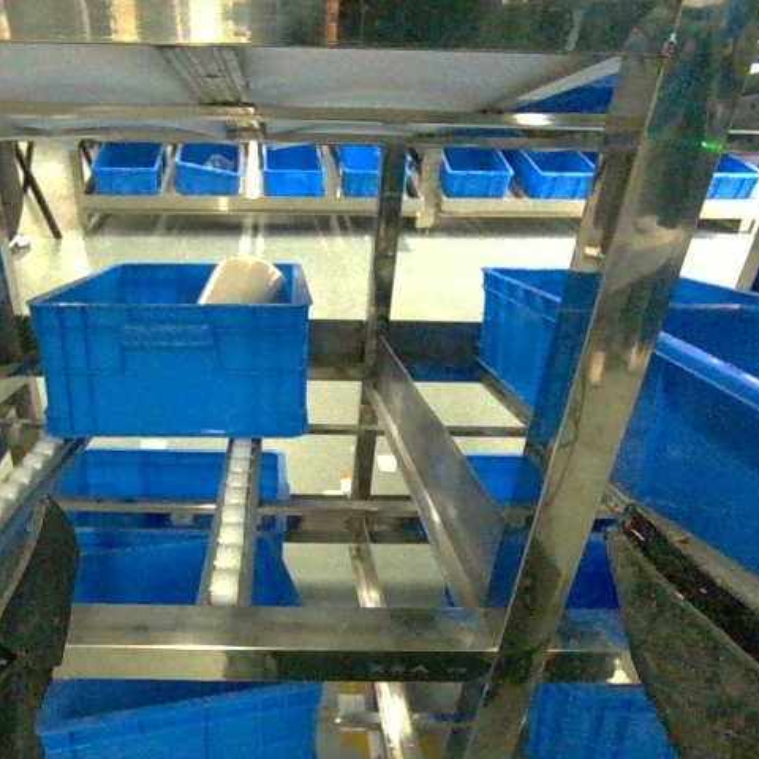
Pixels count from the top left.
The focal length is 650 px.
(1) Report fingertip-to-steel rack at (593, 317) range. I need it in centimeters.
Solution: 27.5 centimetres from the fingertips.
